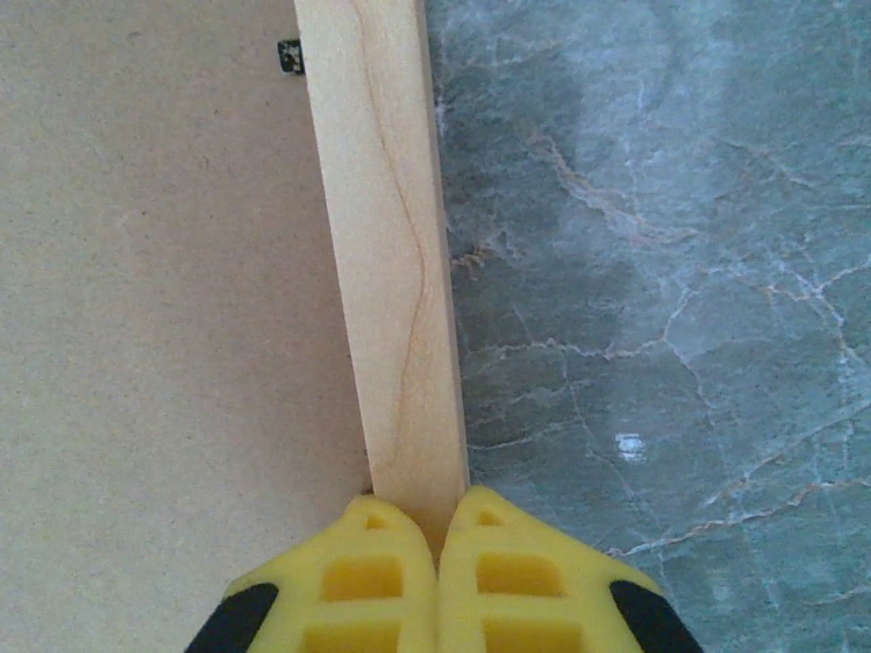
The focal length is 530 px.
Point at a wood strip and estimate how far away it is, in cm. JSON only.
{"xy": [364, 46], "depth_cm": 7.1}
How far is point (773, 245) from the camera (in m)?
0.085
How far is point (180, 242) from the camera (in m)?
0.093
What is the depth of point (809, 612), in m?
0.108
